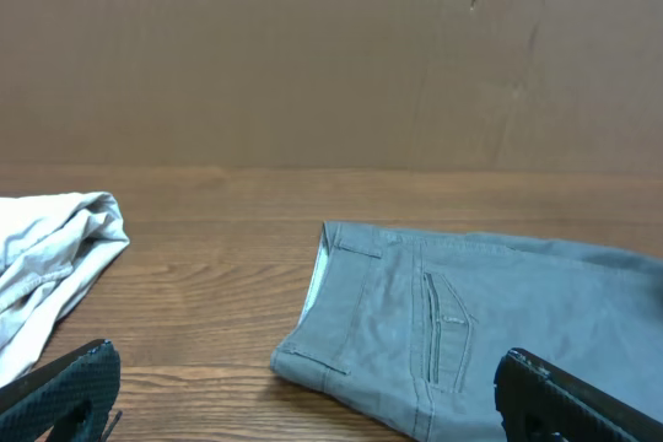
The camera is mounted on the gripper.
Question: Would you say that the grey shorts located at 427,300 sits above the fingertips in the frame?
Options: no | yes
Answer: yes

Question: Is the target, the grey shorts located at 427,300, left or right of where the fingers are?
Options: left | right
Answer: right

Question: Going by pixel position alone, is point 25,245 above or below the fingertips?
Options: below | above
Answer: above

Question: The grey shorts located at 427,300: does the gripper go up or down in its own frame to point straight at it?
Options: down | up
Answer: down

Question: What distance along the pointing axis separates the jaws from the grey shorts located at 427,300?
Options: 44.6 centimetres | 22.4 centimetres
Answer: 22.4 centimetres

